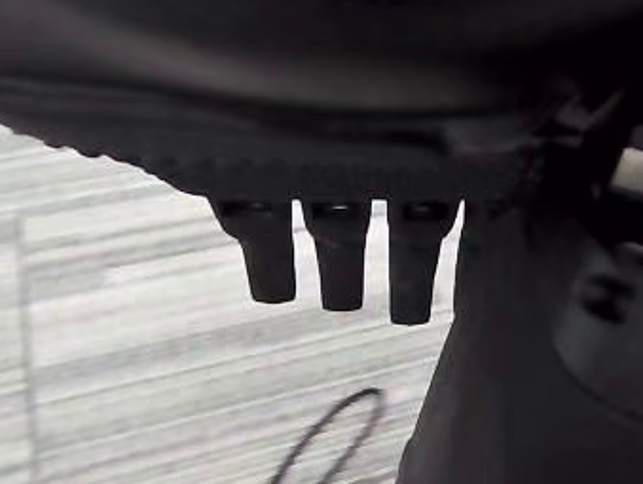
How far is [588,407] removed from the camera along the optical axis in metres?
0.069

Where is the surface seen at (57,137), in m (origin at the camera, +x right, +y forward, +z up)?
(-0.030, 0.073, 0.011)

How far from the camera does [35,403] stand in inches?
25.83

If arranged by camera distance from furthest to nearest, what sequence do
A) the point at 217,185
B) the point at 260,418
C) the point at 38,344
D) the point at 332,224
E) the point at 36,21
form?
the point at 38,344
the point at 260,418
the point at 332,224
the point at 217,185
the point at 36,21

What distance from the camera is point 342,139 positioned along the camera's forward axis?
64 mm

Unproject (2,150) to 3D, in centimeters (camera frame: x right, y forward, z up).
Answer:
(-41.6, 84.7, 11.4)

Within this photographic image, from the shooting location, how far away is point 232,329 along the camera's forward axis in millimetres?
680

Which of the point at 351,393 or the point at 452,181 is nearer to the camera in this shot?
the point at 452,181

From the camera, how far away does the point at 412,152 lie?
0.065 m

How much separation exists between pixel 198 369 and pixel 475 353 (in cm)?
61.0

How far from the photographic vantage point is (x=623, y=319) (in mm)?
64

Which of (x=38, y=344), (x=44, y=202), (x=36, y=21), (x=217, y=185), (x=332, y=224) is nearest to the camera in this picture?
(x=36, y=21)

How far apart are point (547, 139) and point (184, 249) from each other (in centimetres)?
71.2

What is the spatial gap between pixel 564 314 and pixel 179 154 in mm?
51

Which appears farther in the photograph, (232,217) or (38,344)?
(38,344)

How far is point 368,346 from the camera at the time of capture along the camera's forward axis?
25.56 inches

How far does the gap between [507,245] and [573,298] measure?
12 millimetres

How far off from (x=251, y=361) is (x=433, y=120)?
61.8 cm

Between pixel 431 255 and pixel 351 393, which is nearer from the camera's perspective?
pixel 431 255

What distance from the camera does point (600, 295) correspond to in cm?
6.4

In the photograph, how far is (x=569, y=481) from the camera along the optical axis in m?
0.074

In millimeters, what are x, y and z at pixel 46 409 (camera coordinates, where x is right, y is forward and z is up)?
(-300, 652, -186)

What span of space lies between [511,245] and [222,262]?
26.53 inches
